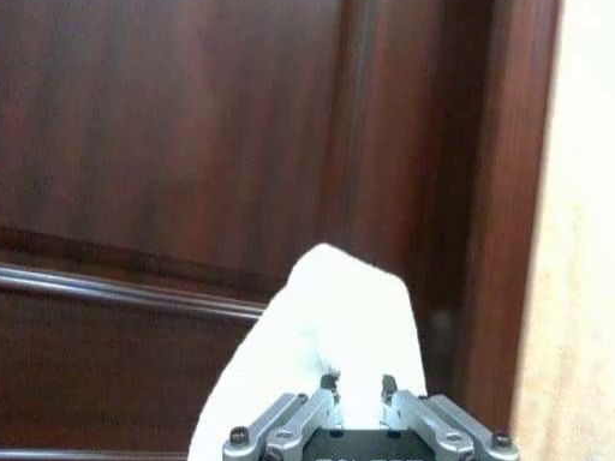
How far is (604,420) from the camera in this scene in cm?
48.6

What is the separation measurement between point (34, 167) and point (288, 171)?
26.1 cm

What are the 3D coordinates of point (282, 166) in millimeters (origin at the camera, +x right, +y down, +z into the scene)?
(-29, -57, 480)

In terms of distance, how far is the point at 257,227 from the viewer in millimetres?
473

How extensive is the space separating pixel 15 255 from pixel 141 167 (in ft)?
0.452

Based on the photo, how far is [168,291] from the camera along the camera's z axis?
45.1cm

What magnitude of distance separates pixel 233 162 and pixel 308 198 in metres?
0.093

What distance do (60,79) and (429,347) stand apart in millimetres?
470

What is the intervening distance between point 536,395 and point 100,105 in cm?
55.7

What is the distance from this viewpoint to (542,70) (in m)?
0.436

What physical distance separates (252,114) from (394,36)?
0.197m

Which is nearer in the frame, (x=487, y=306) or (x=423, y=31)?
(x=487, y=306)

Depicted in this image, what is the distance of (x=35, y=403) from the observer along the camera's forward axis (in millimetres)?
420

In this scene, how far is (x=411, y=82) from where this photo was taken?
510mm

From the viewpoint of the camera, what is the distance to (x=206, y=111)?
0.461 meters

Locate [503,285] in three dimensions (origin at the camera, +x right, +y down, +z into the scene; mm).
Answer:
(222, 46, 428)

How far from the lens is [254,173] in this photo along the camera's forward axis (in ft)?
1.549

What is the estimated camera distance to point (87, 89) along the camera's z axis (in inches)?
17.13

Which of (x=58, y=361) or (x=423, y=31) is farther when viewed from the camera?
(x=423, y=31)

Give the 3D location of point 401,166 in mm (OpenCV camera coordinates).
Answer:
(123, -63, 508)
